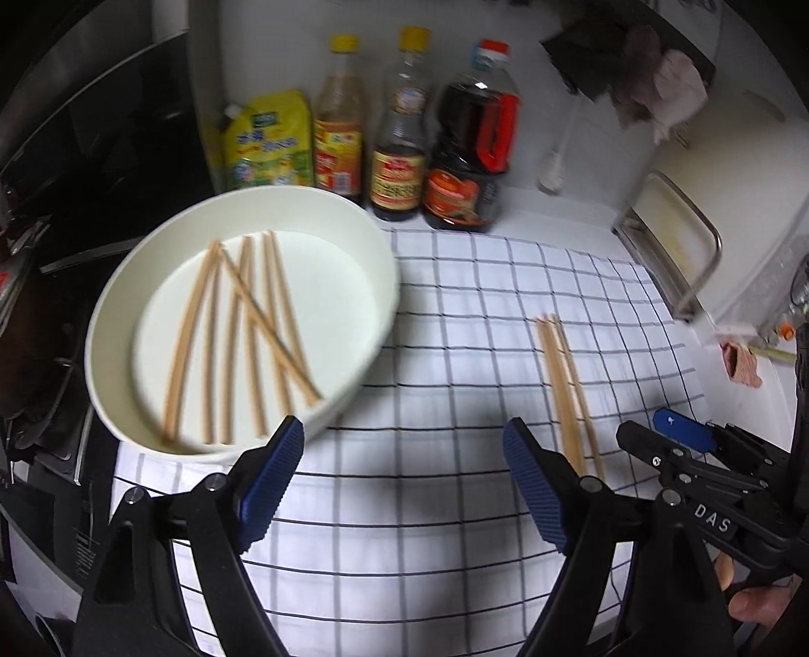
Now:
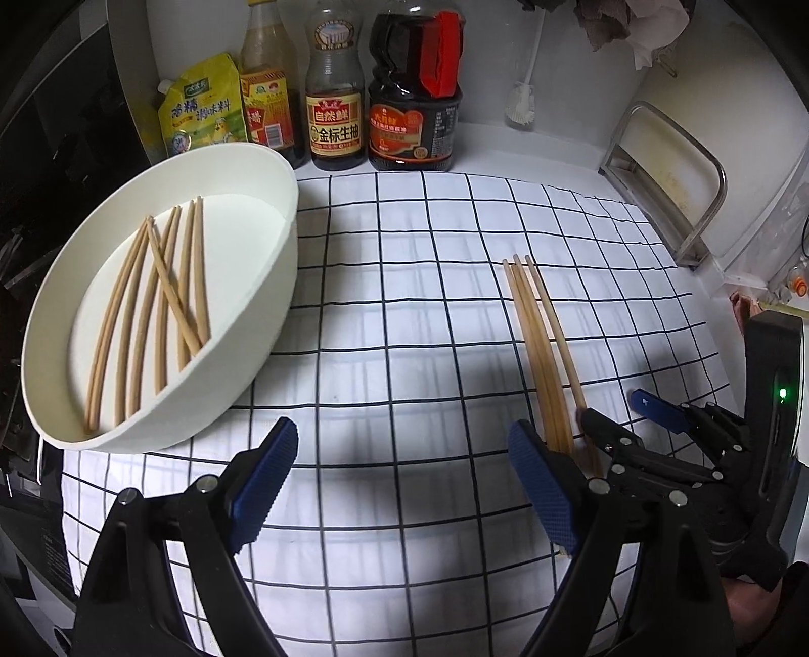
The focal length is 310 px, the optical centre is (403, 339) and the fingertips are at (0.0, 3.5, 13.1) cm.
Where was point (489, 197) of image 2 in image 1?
[525, 261]
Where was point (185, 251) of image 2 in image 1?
[265, 281]
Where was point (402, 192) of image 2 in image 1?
[455, 252]
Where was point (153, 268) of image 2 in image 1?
[232, 292]
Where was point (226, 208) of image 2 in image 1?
[302, 247]
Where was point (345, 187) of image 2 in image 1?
[407, 242]
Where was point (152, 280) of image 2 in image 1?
[232, 304]
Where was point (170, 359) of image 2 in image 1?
[266, 387]
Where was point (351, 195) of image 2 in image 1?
[413, 250]
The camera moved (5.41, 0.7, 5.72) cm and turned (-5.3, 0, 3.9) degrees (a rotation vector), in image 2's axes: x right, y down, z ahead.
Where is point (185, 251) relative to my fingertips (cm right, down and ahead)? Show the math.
Match in image 1: (265, 281)
Lens distortion: too large to triangulate
Estimated depth ~ 21.4 cm
Right of the camera ~ -19.1 cm
Down from the camera ~ -7.7 cm
From the fingertips = (right, down, depth) - fingertips = (-19.1, -7.7, 21.4) - (0.0, 3.5, 13.1) = (-19.1, -11.2, 8.3) cm
Between the fingers? no
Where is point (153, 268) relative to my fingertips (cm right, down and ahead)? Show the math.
Match in image 1: (232, 292)
Lens distortion: too large to triangulate
Estimated depth ~ 20.4 cm
Right of the camera ~ -22.3 cm
Down from the camera ~ -6.3 cm
From the fingertips = (right, down, depth) - fingertips = (-22.3, -6.3, 20.4) - (0.0, 3.5, 13.1) = (-22.3, -9.8, 7.3) cm
Between the fingers? no
